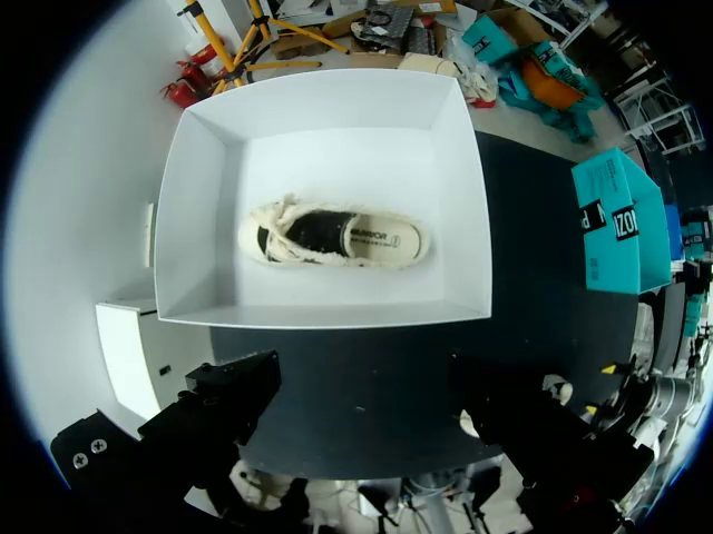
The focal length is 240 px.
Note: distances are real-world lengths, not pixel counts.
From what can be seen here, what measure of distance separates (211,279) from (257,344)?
0.131 metres

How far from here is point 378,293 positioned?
34.4 cm

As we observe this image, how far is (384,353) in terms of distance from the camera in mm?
345

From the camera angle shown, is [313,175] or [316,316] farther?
[313,175]

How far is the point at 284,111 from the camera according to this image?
0.908ft

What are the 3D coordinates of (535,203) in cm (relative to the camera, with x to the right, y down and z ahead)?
(32.8, -13.5, 34.8)

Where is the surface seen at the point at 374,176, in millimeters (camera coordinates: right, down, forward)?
(17, -149, 340)

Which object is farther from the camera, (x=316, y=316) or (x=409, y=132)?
(x=409, y=132)

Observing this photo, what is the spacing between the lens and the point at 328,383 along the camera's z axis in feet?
1.129

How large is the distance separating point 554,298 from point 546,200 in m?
0.195

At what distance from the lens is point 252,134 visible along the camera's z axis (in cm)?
31.9

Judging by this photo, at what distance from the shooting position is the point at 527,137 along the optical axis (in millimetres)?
1148

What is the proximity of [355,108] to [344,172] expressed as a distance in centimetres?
10.5

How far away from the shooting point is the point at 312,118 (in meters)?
0.304

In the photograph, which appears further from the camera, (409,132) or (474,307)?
(409,132)

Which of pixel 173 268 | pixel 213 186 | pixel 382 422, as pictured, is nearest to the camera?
pixel 173 268

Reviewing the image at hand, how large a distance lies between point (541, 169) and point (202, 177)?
2.055 ft

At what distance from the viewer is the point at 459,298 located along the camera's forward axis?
0.943 feet

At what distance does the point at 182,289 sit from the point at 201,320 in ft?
0.250

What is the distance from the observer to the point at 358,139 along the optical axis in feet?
1.109

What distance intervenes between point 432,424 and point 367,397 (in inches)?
5.41

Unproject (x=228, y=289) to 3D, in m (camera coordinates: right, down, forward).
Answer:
(-0.220, 0.026, 0.340)

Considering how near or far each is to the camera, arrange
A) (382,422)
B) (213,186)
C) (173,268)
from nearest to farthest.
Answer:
(173,268)
(213,186)
(382,422)
